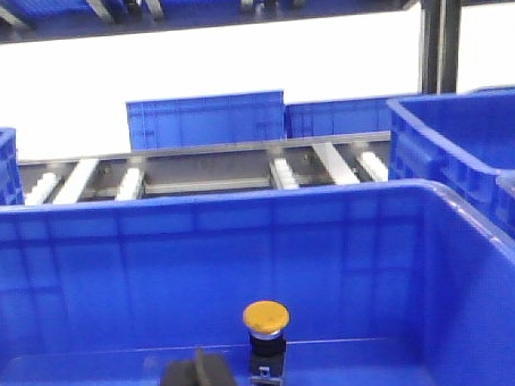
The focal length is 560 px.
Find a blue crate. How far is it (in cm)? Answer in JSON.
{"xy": [247, 117], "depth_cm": 150.6}
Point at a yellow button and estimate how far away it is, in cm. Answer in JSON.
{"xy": [264, 317], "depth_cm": 46.6}
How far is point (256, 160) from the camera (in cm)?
116.3
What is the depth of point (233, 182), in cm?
117.3
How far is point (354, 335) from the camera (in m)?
0.55
